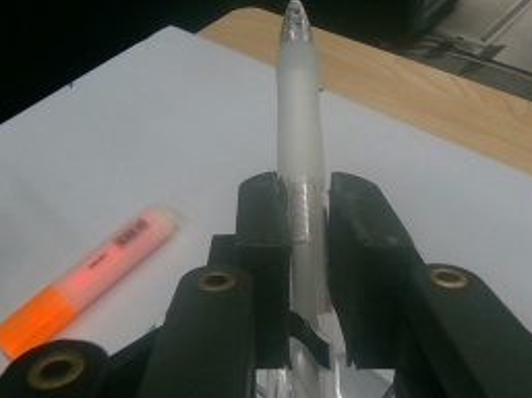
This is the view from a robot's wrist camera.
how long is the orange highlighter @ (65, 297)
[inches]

4.8 inches

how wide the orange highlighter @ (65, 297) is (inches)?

0.8 inches

